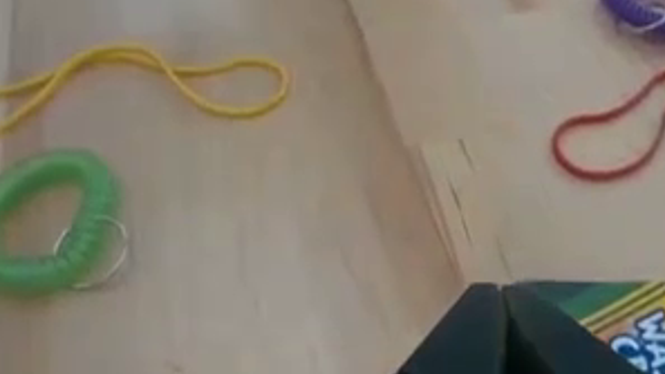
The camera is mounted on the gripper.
When the spot at pixel (242,155) and the spot at pixel (625,330) are compared by distance to the camera, the closer is the spot at pixel (625,330).
The distance from the camera to the spot at pixel (415,173) is 10.3 inches.
In this image, the depth of the spot at pixel (366,151) is roughly 10.5 inches.
In the depth comparison of the spot at pixel (410,278) and the spot at pixel (540,79), the closer one is the spot at pixel (410,278).
